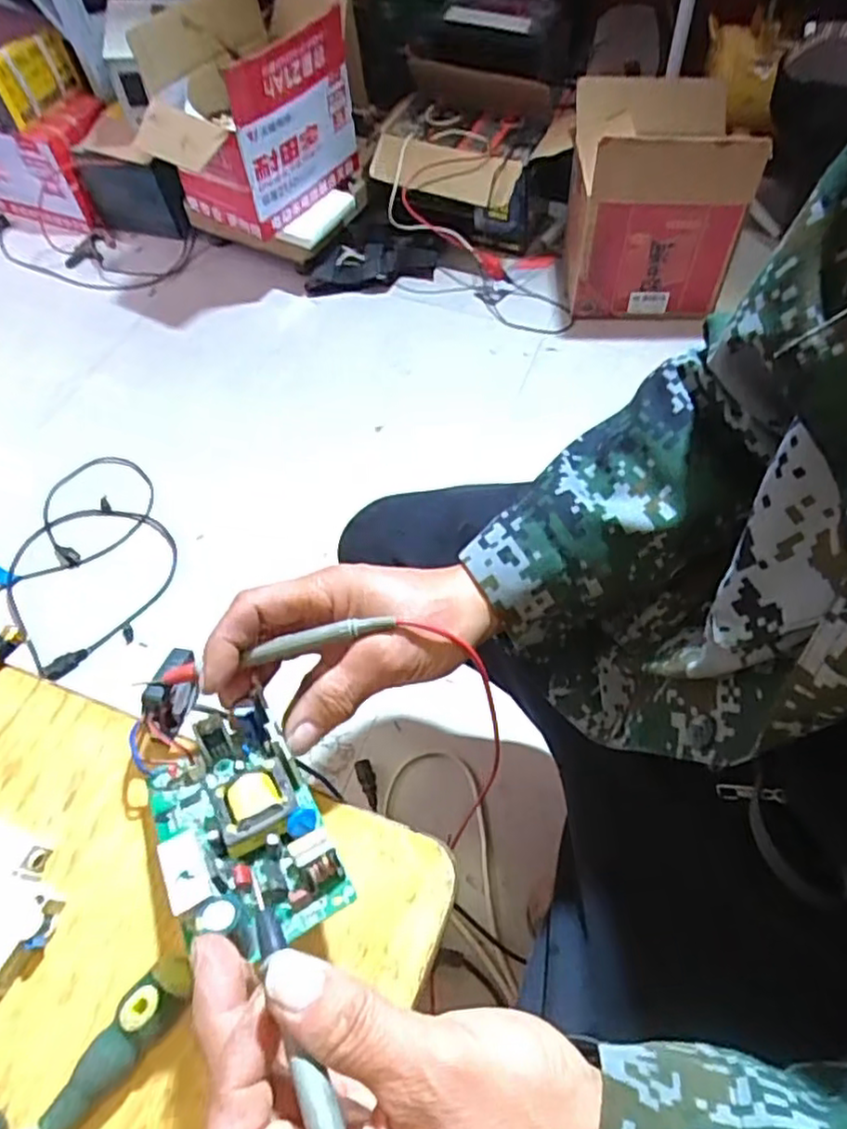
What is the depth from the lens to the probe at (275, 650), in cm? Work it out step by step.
Opposite edges: (157, 682), (395, 619)
Physical size parallel to the image plane ≈ 12.8 cm
Apparent size = √((395 - 157)² + (682 - 619)²) = 246 px
Focal length ≈ 660 px
Distance = focal length · physical size / apparent size = 660 · 12.8 / 246 = 34.3 cm
